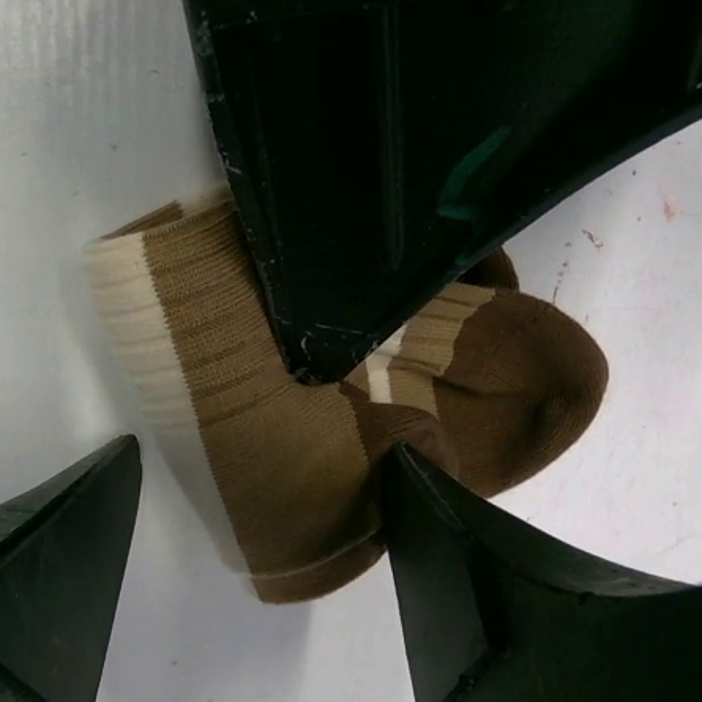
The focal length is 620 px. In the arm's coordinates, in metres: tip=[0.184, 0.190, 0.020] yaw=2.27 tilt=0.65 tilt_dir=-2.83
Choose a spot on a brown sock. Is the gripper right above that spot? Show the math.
Brown sock: at (275, 456)
Spot straight below the gripper: (257, 452)
Gap right in the picture ≈ 0.000 m
Gap up in the picture ≈ 0.005 m
Picture right, in the arm's axes = (cos(yaw), sin(yaw)) = (cos(2.27), sin(2.27)) = (-0.644, 0.765)
Picture up, in the arm's axes = (-sin(yaw), cos(yaw)) = (-0.765, -0.644)
Move = gap right × picture right + gap up × picture up = 0.000 × (-0.644, 0.765) + 0.005 × (-0.765, -0.644) = (-0.004, -0.003) m
Goal = tip + move = (0.184, 0.190) + (-0.004, -0.003) = (0.180, 0.187) m
Distance to move = √((-0.004)² + (-0.003)²) = 0.005 m
Lined up (within 0.02 m)? 0.005 < 0.02, so yes
